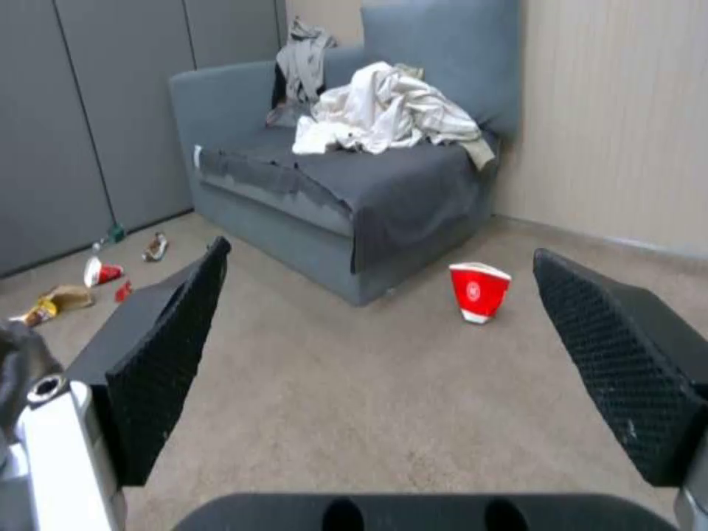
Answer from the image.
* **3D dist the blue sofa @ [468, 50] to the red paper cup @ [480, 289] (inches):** 26.5
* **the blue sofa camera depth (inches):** 47.4
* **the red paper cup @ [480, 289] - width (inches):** 4.8
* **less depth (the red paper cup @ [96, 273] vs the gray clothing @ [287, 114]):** red paper cup
